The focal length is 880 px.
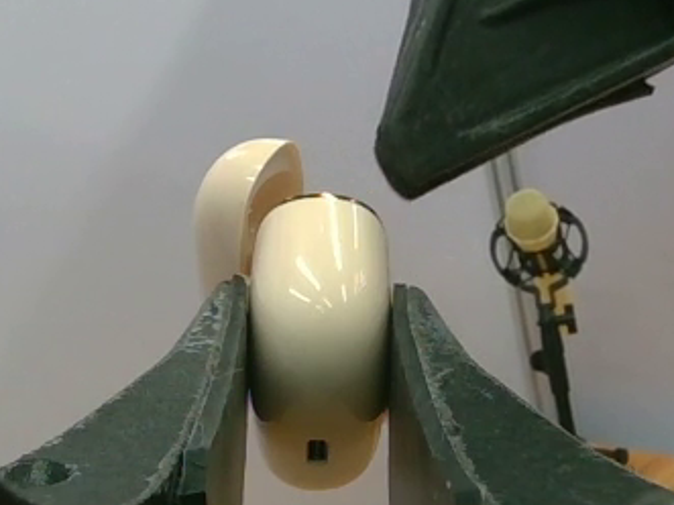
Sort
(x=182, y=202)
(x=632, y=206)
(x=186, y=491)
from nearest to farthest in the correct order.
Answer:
(x=186, y=491), (x=182, y=202), (x=632, y=206)

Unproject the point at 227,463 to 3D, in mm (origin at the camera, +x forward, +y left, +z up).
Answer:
(100, 12, -24)

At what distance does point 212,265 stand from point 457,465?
0.266 feet

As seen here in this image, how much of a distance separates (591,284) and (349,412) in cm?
94.2

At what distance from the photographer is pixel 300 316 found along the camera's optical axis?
0.415ft

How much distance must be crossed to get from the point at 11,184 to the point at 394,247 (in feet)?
1.388

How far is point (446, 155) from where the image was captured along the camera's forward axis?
164 millimetres

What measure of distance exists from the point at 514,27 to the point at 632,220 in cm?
84.3

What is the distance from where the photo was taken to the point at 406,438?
4.36 inches

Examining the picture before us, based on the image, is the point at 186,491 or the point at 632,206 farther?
the point at 632,206

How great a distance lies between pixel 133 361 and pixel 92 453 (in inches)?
28.33

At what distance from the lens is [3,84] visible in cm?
71.3

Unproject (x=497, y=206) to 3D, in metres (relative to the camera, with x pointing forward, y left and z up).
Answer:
(1.084, -0.197, 0.057)

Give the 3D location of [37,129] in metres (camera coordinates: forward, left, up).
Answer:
(0.730, 0.251, 0.104)

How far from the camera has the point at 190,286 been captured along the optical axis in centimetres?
81.7

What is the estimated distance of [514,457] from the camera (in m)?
0.082

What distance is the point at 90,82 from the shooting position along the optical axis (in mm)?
761

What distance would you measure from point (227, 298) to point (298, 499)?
2.586 ft

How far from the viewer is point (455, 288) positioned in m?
1.037

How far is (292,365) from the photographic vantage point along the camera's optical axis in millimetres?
127

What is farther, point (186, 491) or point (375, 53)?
point (375, 53)

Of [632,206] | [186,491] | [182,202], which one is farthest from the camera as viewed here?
[632,206]
